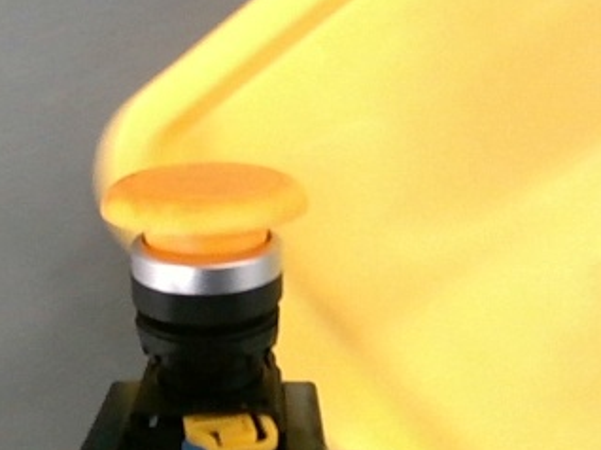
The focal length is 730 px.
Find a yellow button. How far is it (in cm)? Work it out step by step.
Position in the image: (212, 207)
Edges: (101, 210), (303, 210)
Span in pixels = 303 - 101 = 202 px
Physical span ≈ 3.8 cm
Distance = focal length × physical span / span in pixels = 730 × 3.8 / 202 = 13.7 cm
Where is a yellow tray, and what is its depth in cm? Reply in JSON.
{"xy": [552, 69], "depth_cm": 27.3}
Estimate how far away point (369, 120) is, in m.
0.276
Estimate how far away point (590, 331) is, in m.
0.308
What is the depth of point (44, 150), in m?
0.277
